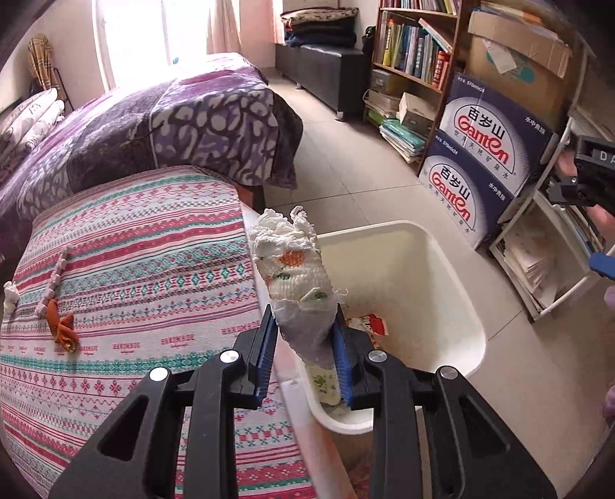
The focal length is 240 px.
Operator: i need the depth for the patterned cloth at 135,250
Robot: Approximately 10.3in.
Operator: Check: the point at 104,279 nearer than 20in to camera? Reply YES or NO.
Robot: YES.
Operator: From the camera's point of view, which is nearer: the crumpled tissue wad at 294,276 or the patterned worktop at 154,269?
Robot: The crumpled tissue wad.
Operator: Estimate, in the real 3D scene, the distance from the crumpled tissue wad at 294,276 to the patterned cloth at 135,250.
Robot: Approximately 10.8in.
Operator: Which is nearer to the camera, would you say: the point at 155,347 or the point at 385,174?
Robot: The point at 155,347.
